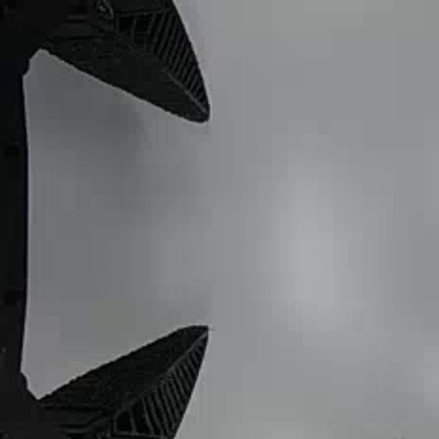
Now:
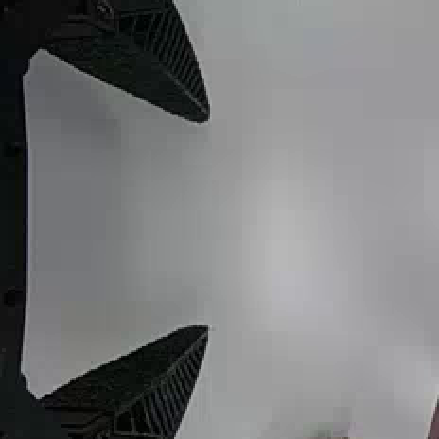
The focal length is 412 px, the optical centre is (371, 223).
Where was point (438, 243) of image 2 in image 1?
out of view
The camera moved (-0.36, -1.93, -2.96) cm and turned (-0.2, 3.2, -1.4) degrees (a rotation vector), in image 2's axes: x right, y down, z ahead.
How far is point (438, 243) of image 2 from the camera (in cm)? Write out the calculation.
Match in image 1: out of view, so can't triangulate
Depth ≈ 50.2 cm
